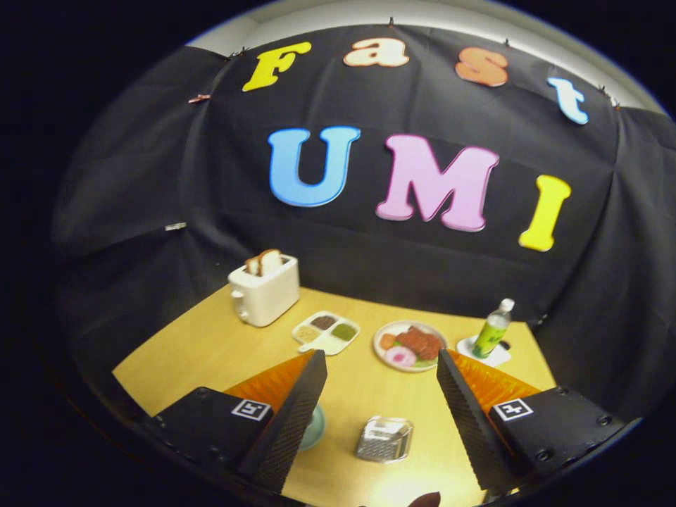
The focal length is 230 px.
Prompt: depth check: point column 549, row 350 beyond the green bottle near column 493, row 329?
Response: yep

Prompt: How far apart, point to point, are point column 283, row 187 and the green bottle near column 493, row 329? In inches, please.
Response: 31.7 inches

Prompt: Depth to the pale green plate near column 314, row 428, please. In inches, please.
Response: 12.2 inches

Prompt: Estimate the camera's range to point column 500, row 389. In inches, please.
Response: 2.7 inches

